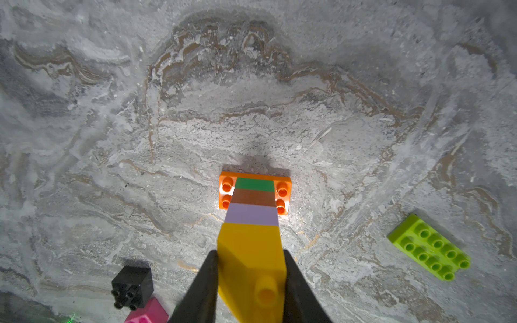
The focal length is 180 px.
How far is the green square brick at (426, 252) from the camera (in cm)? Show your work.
Physical size ~ 3.0 cm
Edges: (418, 263), (440, 235)
Apparent size = sqrt((440 - 418)**2 + (263 - 235)**2) = 36 px
Depth = focal length * physical size / apparent size = 180 * 3.0 / 36 = 15.0 cm
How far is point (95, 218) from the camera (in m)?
0.19
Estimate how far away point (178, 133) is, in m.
0.16
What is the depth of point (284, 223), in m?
0.18
